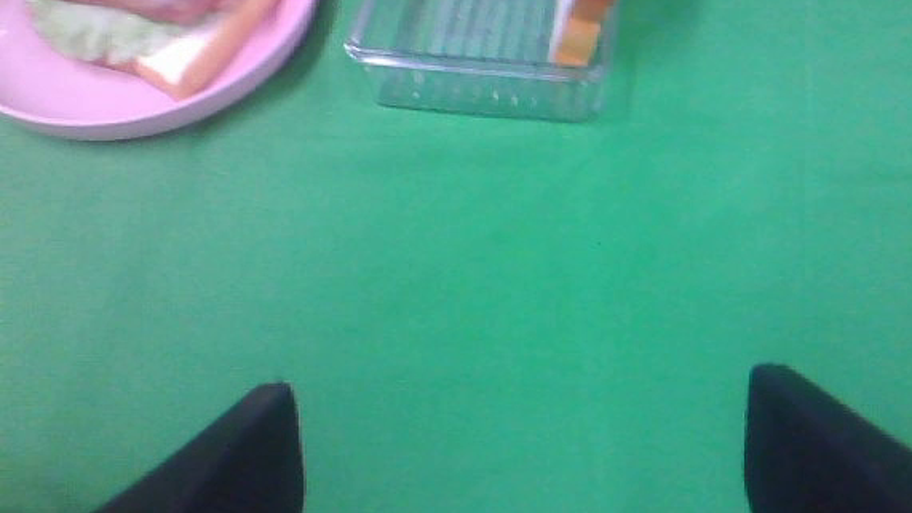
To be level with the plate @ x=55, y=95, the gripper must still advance 34 cm.
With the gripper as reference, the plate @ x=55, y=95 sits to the left.
